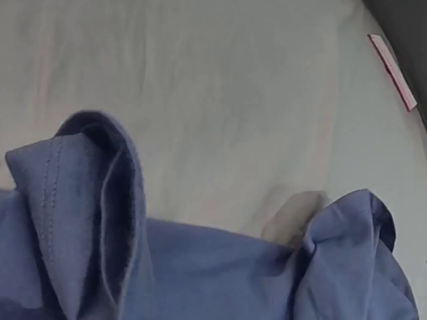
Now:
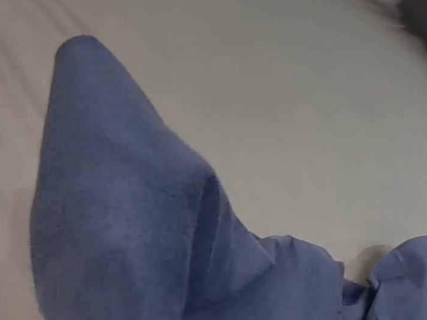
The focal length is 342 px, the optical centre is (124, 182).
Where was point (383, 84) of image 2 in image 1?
out of view
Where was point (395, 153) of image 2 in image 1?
[237, 25]
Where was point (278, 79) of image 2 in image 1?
out of view
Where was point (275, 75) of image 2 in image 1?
out of view
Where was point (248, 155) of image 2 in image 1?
out of view
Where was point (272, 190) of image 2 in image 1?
out of view
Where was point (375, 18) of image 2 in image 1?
out of view
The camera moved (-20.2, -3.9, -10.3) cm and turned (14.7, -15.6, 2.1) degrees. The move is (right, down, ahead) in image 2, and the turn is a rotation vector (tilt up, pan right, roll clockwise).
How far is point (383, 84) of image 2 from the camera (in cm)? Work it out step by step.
Same point in image 1: out of view, so can't triangulate
Estimated depth ≈ 50.6 cm
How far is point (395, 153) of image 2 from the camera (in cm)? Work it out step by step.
Same point in image 1: (237, 25)
Lens distortion: too large to triangulate
Estimated depth ≈ 38.4 cm
